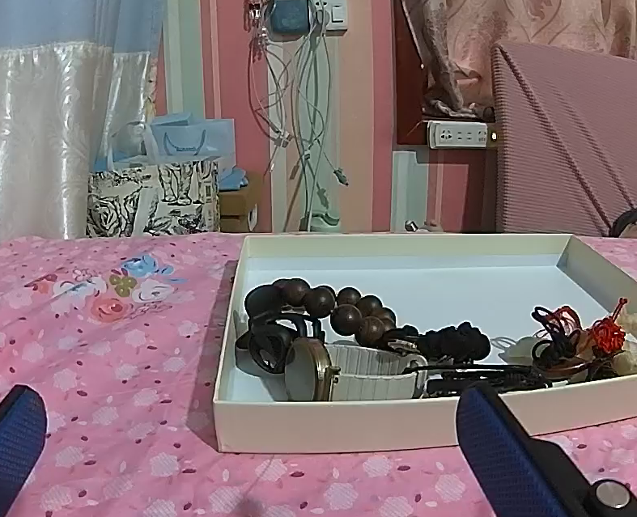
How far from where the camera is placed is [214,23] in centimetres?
104.8

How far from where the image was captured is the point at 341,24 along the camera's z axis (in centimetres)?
104.4

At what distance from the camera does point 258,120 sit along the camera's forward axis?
1.134m

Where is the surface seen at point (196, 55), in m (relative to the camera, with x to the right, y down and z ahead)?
(-0.275, -0.476, 1.073)

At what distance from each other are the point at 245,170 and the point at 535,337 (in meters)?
0.853

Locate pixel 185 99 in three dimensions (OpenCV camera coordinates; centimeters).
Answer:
(-30.7, -37.9, 111.0)

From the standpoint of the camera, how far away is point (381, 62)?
3.574 feet

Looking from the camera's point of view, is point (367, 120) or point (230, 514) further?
point (367, 120)

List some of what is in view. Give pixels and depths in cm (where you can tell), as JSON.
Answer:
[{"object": "dark wooden bead bracelet", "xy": [322, 301]}, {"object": "white strap", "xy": [354, 378], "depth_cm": 25.0}, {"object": "shallow cream tray", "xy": [330, 430], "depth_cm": 23.4}, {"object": "red knotted tassel", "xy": [607, 333], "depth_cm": 29.3}]

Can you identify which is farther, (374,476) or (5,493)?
(374,476)

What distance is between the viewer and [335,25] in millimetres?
1043

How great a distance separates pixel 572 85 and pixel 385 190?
1.771 ft

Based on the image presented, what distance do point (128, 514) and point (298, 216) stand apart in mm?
1045

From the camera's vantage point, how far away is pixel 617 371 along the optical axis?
27.3 centimetres

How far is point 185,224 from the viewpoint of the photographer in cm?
76.6

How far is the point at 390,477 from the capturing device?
0.223 meters

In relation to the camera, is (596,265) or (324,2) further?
(324,2)

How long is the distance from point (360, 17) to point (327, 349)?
981mm
